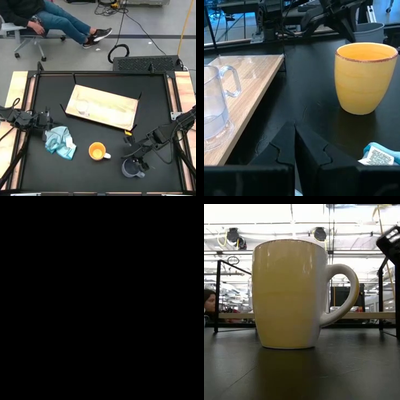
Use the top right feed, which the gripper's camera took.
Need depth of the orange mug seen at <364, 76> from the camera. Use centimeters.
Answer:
Roughly 25.3cm from the viewpoint.
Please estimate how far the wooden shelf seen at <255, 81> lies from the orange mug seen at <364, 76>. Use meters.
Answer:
About 0.210m.
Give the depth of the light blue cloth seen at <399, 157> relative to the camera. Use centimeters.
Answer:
18.9cm, roughly.
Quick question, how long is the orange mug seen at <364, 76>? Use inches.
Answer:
4.9in or so.
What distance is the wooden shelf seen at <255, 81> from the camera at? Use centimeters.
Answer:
I'd estimate 37.2cm.
